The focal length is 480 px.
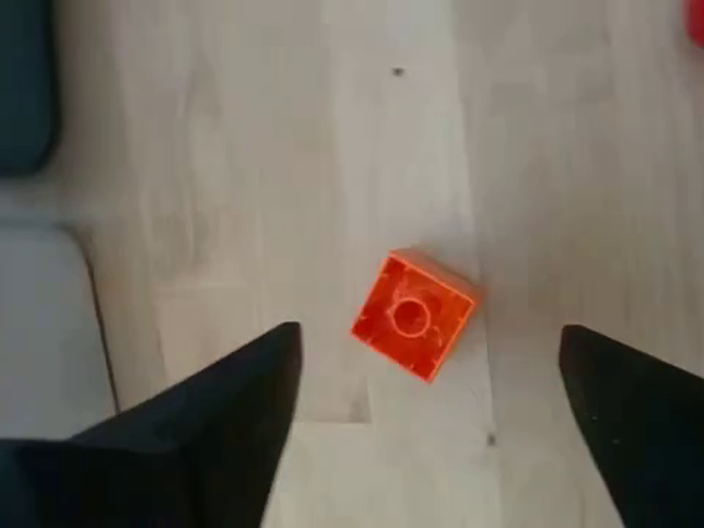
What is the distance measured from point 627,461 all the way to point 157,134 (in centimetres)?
20.3

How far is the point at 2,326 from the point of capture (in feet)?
0.608

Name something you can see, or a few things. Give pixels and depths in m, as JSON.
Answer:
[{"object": "tiny orange block", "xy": [414, 314], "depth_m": 0.150}]

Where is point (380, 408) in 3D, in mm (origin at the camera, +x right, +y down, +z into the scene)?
(11, 55, 181)

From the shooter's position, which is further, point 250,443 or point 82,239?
point 82,239

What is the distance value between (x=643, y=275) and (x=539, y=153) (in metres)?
0.051

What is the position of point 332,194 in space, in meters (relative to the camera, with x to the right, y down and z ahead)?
(-0.007, -0.026, 0.180)

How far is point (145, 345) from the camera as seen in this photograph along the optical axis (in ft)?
0.720

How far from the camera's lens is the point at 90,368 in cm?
21.7

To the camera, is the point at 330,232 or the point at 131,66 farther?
the point at 131,66

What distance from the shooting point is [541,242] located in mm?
154

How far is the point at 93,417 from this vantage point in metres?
0.217

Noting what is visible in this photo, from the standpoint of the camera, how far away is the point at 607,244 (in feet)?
0.481

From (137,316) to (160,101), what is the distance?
0.094 m

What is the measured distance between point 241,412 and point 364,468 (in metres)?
0.131

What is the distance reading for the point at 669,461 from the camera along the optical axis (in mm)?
66

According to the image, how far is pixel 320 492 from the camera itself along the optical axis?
195 mm
